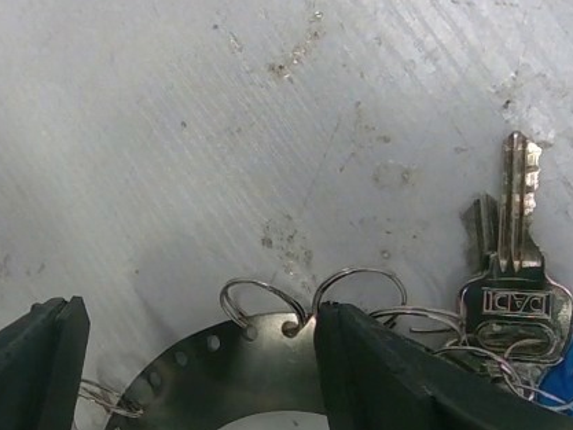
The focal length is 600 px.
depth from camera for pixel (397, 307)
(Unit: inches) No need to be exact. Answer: 6 in
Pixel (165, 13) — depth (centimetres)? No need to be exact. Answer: 16 cm
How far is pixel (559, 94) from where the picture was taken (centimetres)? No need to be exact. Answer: 14 cm
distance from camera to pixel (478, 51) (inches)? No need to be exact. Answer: 6 in
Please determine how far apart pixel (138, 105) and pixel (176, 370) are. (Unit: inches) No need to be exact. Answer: 3 in
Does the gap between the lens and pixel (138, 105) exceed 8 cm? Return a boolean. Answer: True
